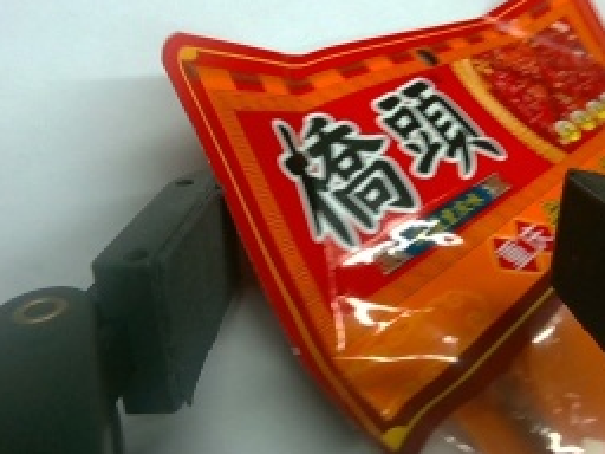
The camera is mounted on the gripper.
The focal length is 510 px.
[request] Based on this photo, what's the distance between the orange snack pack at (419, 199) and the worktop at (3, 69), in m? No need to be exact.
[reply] 0.09 m
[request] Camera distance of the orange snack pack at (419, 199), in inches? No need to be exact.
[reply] 5 in
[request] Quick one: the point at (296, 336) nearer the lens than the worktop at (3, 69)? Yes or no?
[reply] yes
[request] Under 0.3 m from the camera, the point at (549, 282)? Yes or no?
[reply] yes
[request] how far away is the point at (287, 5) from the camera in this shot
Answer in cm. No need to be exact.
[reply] 15 cm
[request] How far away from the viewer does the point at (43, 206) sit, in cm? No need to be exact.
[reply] 10 cm
